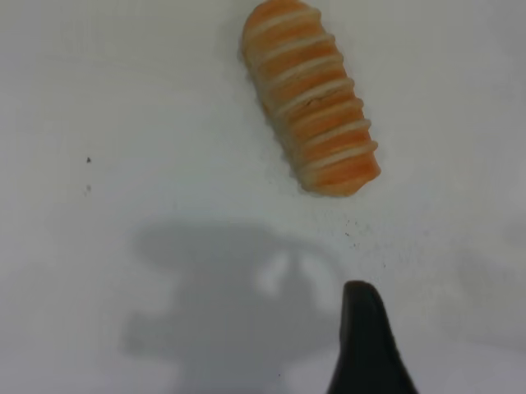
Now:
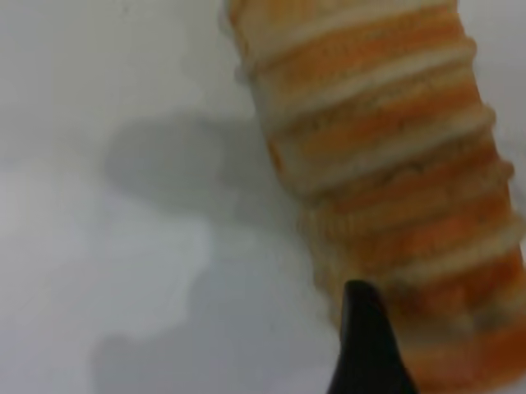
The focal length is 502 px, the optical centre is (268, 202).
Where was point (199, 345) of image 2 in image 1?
[226, 218]
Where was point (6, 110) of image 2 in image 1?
[142, 128]
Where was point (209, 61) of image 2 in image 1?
[221, 102]
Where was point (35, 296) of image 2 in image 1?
[159, 201]
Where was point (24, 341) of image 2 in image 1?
[155, 219]
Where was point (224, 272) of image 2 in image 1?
[235, 188]
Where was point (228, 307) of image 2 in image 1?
[237, 203]
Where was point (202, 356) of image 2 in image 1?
[228, 223]
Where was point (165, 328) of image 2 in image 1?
[212, 212]
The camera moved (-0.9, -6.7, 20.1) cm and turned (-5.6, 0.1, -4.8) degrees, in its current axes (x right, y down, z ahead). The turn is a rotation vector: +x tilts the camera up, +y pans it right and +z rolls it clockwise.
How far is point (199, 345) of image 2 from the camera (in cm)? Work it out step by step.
In image 1: (226, 218)
Lens distortion: small
Without the rotation = (226, 218) rotated by (5.6, -0.1, 4.8) degrees = (226, 165)
Disparity in y = 165 − 345 = -180 px
Pixels from centre = 165 − 202 = -37 px
Depth = (focal length × move down − pixels from centre × move ahead) / disparity = (502 × (-6.7) − (-37) × 20.1) / (-180) = (-3363.4 − (-743.7)) / (-180) = -2619.7 / (-180) = 14.6 cm
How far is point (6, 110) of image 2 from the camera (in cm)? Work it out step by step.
In image 1: (142, 128)
Lens distortion: small
Without the rotation = (142, 128) rotated by (5.6, -0.1, 4.8) degrees = (147, 66)
Disparity in x = 147 − 6 = 141 px
Pixels from centre = 147 − 268 = -121 px
Depth = (focal length × move right − pixels from centre × move ahead) / disparity = (502 × (-0.9) − (-121) × 20.1) / 141 = (-451.8 − (-2432.1)) / 141 = 1980.3 / 141 = 14.0 cm
